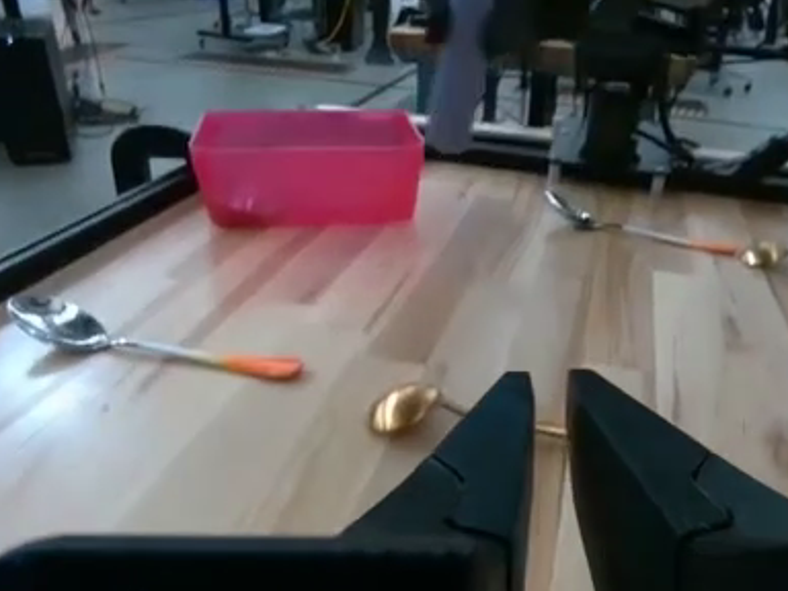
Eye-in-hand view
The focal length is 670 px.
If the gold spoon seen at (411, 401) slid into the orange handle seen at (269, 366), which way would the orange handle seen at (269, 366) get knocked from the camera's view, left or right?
Left

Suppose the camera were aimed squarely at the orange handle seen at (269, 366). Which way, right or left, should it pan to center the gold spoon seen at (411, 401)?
Right

